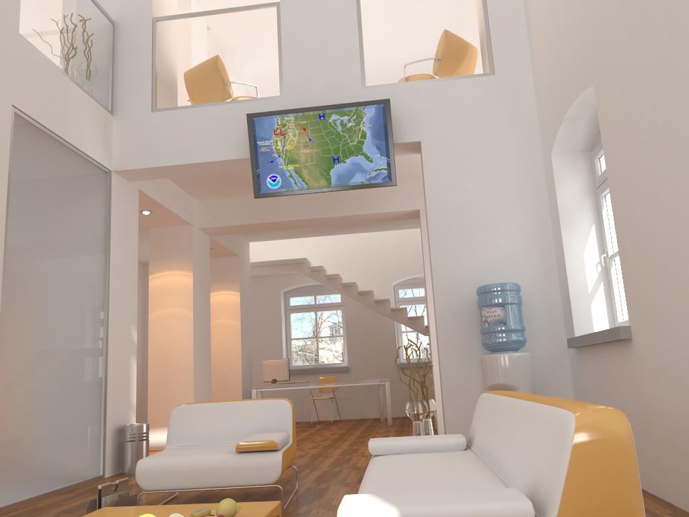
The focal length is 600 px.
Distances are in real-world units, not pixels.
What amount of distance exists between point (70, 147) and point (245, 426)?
3029 mm

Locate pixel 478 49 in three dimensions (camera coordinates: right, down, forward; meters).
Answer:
(1.32, -2.07, 5.92)

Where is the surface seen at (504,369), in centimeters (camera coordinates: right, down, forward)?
(130, 91, 485)

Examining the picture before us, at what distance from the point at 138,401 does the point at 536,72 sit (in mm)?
9879

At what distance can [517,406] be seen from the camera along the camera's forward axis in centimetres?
236

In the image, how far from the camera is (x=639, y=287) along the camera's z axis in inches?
138

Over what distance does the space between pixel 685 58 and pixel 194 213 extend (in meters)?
6.77

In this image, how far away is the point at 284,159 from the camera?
18.9 feet

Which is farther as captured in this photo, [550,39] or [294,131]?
[294,131]

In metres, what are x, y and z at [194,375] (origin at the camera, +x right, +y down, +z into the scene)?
(-2.00, 1.56, 7.92)

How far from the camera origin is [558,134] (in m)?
5.04

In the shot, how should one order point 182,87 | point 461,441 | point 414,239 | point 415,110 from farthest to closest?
point 414,239, point 182,87, point 415,110, point 461,441

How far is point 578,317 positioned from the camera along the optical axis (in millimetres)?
5007

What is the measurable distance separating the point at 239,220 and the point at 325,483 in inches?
185

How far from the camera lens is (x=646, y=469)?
3617 millimetres

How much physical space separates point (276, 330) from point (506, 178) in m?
7.44

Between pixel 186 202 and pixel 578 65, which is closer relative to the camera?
pixel 578 65

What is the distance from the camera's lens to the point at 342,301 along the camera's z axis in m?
12.4

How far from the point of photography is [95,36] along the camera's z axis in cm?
604

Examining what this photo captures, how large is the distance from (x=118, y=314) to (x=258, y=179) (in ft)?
6.49

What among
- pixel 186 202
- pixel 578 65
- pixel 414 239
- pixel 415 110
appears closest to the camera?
pixel 578 65

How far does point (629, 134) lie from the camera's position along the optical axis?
11.4 feet

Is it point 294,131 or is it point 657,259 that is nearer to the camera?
point 657,259
